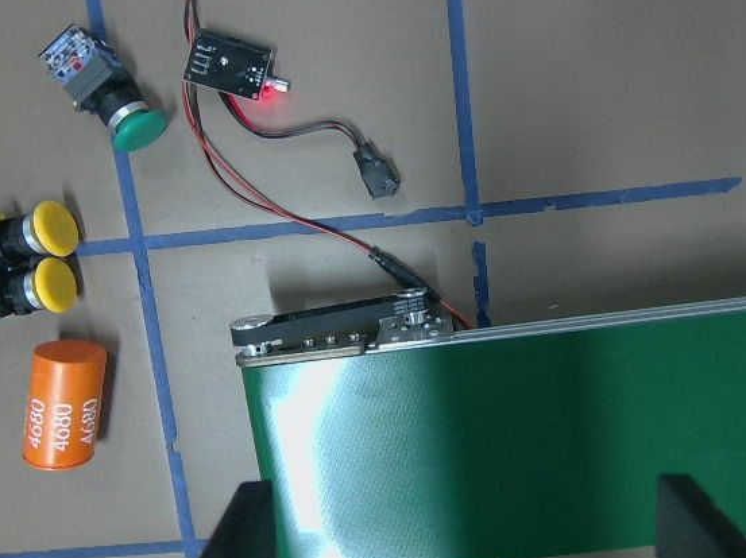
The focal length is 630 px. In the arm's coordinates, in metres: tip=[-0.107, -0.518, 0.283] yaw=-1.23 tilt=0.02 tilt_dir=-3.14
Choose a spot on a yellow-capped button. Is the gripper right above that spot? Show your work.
Yellow-capped button: at (54, 228)
Going straight down, the gripper lands at: (434, 300)
Error right in the picture ~ -0.255 m
Error up in the picture ~ 0.055 m
Picture right, in the arm's axes = (cos(yaw), sin(yaw)) = (cos(-1.23), sin(-1.23)) = (0.334, -0.942)
Picture up, in the arm's axes = (-sin(yaw), cos(yaw)) = (0.942, 0.334)
Move = error right * picture right + error up * picture up = -0.255 * (0.334, -0.942) + 0.055 * (0.942, 0.334) = (-0.033, 0.259) m
Goal = tip + move = (-0.107, -0.518) + (-0.033, 0.259) = (-0.140, -0.259) m
Length of the move = sqrt((-0.033)**2 + 0.259**2) = 0.261 m
Lined up (within 0.02 m)? 0.261 >= 0.02, so no
